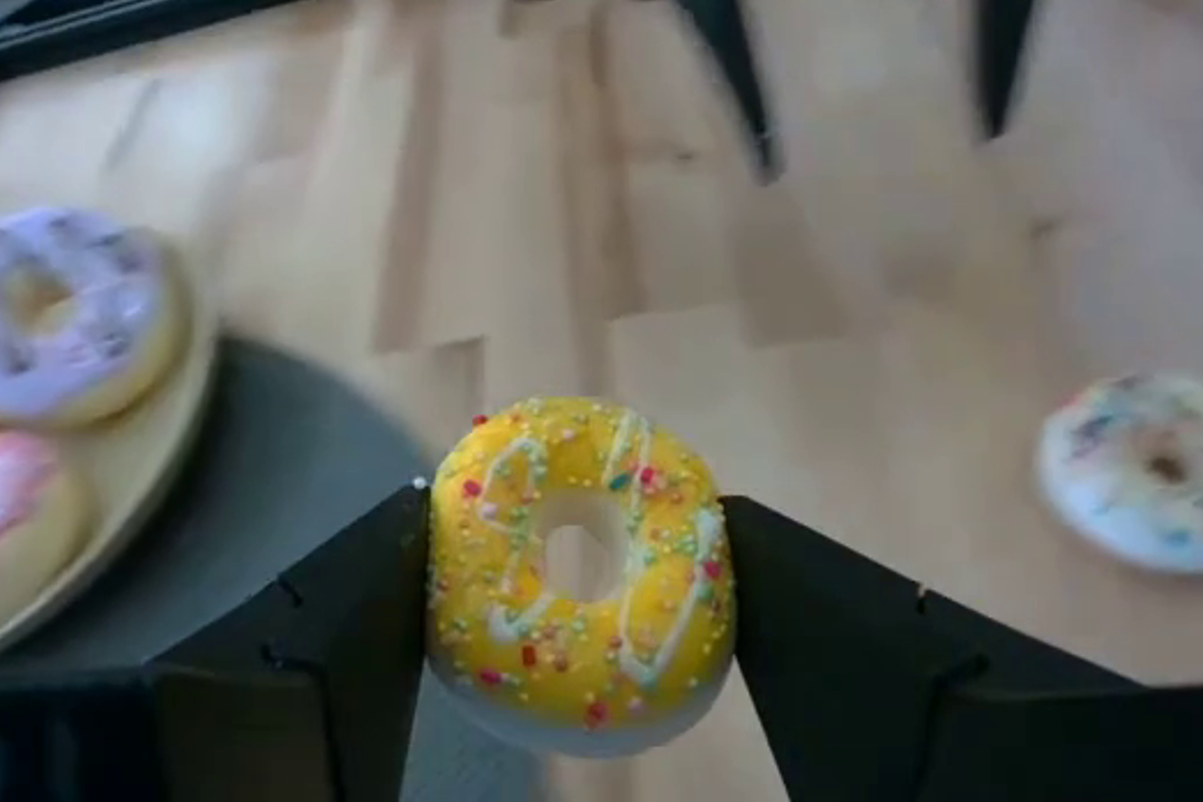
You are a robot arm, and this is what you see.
**Going by the image alone, is the white donut at (1141, 452) on the right or the left of the yellow donut at (588, 678)?**
right

**would the white donut at (1141, 452) travel farther from the camera or closer to it on its way to the yellow donut at (588, 678)?**
closer

**Would the yellow donut at (588, 678) turn out narrow enough for fingers spreading to 2 centimetres? Answer yes or no.**
No.

**In the image, should the yellow donut at (588, 678) move up or down to reach the white donut at (1141, 452)?**
up

